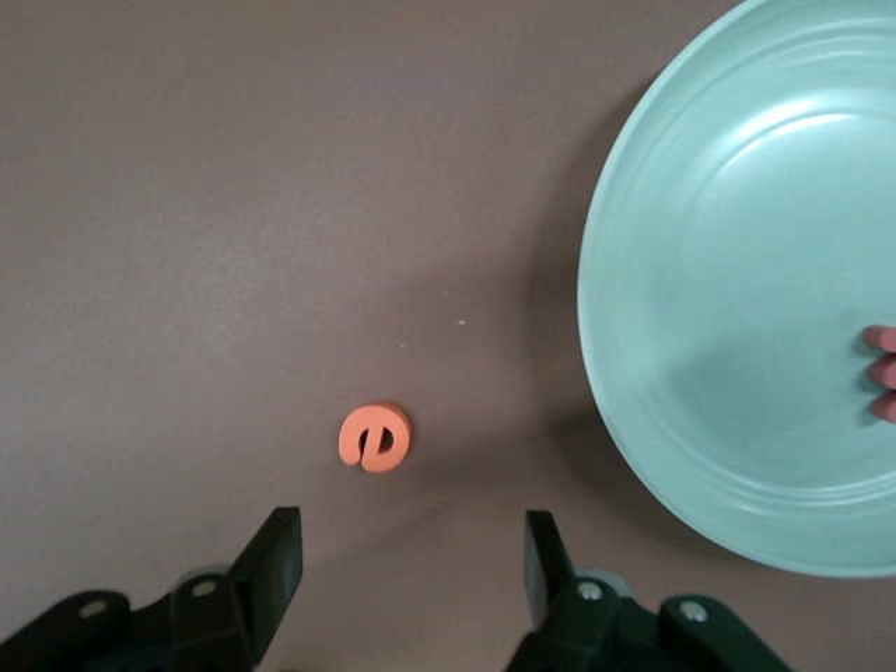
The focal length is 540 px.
Q: How far in the gripper's pointing direction does the glossy round blue plate seen at x=738, y=266 lie beyond the fingertips?
1. 3.7 cm
2. 6.2 cm
A: 1. 3.7 cm
Q: I need to center on the glossy round blue plate seen at x=738, y=266. Shift left or right?
1. right
2. left
A: 1. right
Q: To point my fingers straight at the glossy round blue plate seen at x=738, y=266, up or down in my image?
1. up
2. down
A: 1. up
